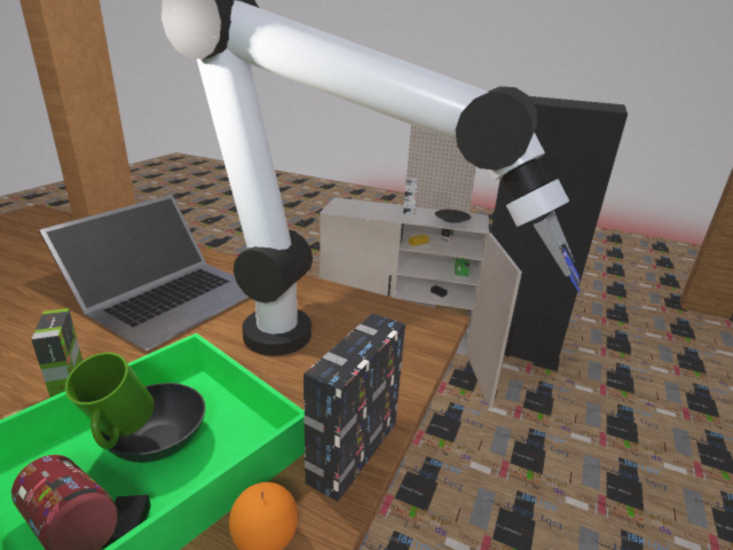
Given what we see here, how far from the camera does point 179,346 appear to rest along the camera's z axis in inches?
33.36

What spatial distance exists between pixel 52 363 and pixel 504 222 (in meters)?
1.982

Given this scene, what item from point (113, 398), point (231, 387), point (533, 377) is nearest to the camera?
point (113, 398)

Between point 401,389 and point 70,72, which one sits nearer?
point 401,389

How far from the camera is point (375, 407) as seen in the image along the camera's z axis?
2.259 ft

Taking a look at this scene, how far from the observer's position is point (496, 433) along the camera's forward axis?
206.2 cm

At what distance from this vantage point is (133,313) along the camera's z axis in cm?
103.8

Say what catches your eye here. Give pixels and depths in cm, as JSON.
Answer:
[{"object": "mug", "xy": [117, 406], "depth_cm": 63.1}, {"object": "laptop", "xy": [141, 273], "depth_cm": 113.9}, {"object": "box", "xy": [351, 403], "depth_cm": 60.7}]

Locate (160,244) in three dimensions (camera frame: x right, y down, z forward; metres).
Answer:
(-0.514, -0.076, 1.192)

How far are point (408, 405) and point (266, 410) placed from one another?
24.6 cm

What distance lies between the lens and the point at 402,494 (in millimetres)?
1767

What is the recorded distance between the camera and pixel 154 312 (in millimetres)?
1048

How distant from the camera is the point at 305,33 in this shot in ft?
2.358

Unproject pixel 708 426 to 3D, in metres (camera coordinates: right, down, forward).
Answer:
(1.551, 0.688, 2.161)

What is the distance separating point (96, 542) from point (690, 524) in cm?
197.4

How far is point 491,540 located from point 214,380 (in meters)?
1.252

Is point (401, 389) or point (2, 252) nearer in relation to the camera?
point (401, 389)

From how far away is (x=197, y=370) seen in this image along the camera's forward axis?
892 mm
